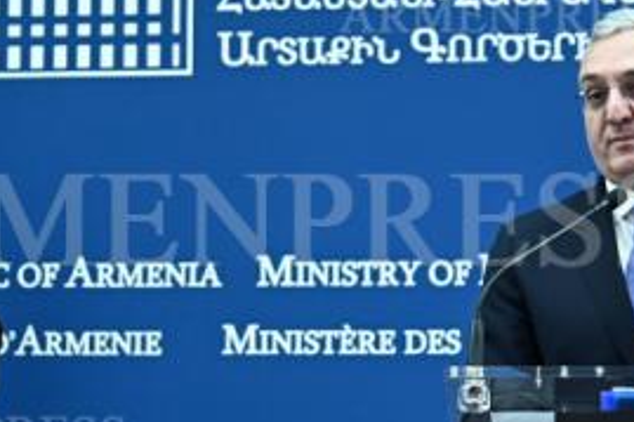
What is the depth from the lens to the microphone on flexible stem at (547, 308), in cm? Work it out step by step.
Opposite edges: (571, 193), (571, 403)
Actual size parallel to the image plane: about 25.8 cm
Size in the image = 403 - 193 = 210 px
Focal length: about 1970 px
Distance from the camera = focal length * actual size / size in the image = 1970 * 25.8 / 210 = 242.0 cm
